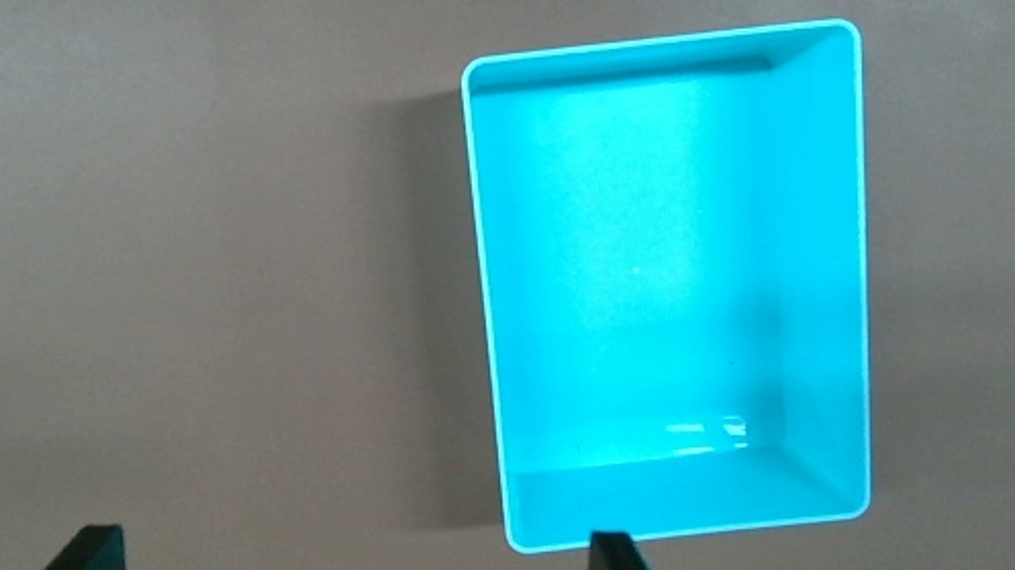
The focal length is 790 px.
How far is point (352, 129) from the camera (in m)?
0.580
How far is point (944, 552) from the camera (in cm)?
62.9
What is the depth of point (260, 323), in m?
0.601
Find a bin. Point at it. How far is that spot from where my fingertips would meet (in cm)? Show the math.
Where the fingertips would meet: pixel (365, 548), depth ≈ 16.4 cm
Bin: pixel (840, 278), depth ≈ 51.8 cm
Forward = object depth - fingertip depth = 51.8 - 16.4 = 35.4 cm
Right of the fingertips ≈ 29.0 cm
Down from the fingertips ≈ -4.8 cm
Distance = sqrt(forward^2 + right^2 + down^2) = sqrt(35.4^2 + 29.0^2 + (-4.8)^2) = 46.0 cm
